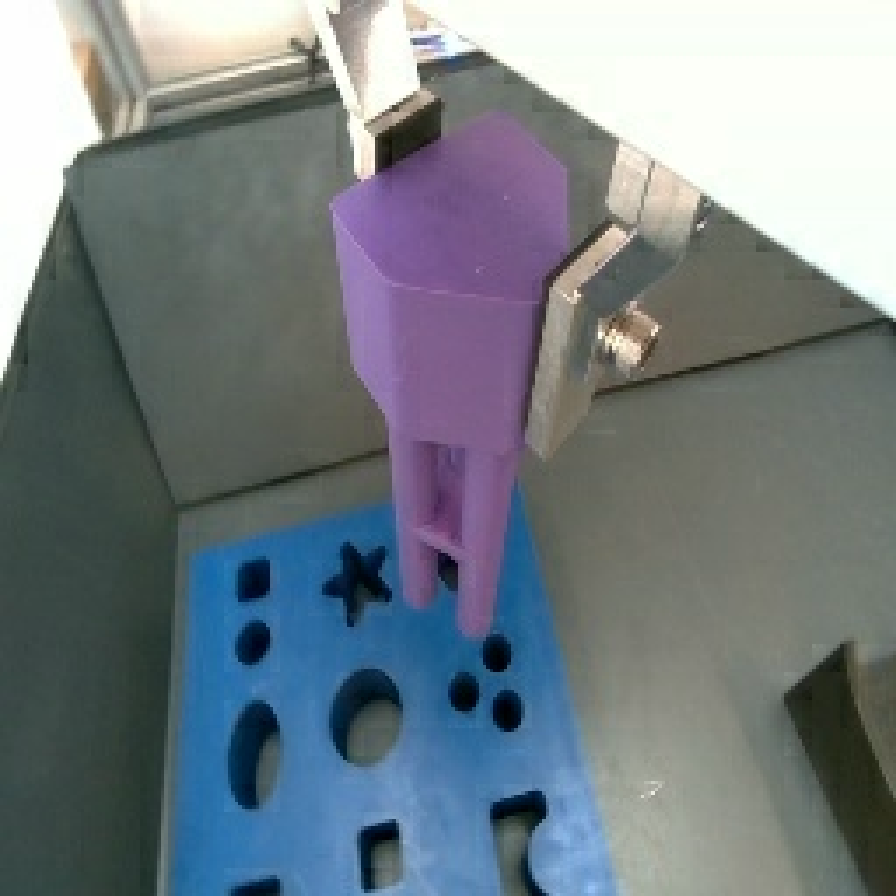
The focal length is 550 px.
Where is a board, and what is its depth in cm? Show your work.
Pixel: (260, 687)
Endpoints: (176, 694), (568, 694)
Size in pixels = 568 - 176 = 392 px
Actual size ≈ 23.7 cm
Depth = focal length × actual size / size in pixels = 550 × 23.7 / 392 = 33.3 cm
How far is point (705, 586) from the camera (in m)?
0.395
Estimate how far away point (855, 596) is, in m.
0.384
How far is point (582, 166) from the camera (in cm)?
43.4
